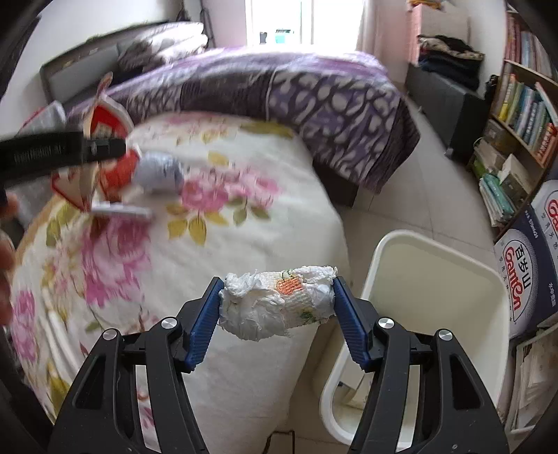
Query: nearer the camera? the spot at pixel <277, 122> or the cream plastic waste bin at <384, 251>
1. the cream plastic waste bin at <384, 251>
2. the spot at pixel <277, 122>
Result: 1. the cream plastic waste bin at <384, 251>
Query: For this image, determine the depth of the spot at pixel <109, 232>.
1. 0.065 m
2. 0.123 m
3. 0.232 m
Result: 3. 0.232 m
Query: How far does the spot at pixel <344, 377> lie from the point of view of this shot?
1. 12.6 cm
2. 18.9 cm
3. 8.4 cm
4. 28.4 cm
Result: 4. 28.4 cm
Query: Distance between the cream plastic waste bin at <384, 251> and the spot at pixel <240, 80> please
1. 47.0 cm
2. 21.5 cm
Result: 1. 47.0 cm
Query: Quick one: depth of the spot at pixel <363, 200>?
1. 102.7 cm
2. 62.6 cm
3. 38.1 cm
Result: 2. 62.6 cm
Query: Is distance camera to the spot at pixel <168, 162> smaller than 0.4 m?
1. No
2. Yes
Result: 2. Yes
